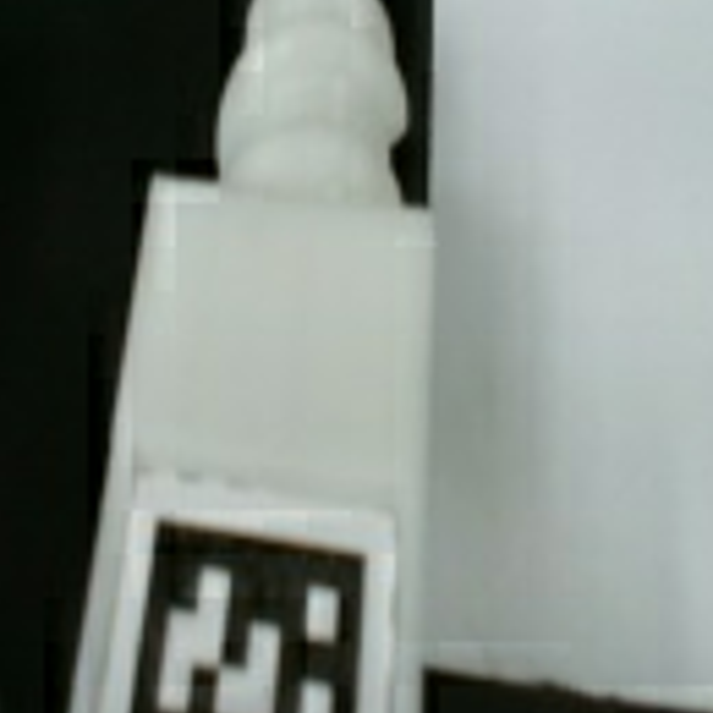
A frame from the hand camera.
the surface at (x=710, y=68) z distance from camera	13.8cm
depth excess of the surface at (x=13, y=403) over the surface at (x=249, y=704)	4.4cm
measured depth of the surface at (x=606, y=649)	11.0cm
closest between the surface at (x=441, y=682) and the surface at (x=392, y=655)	the surface at (x=392, y=655)
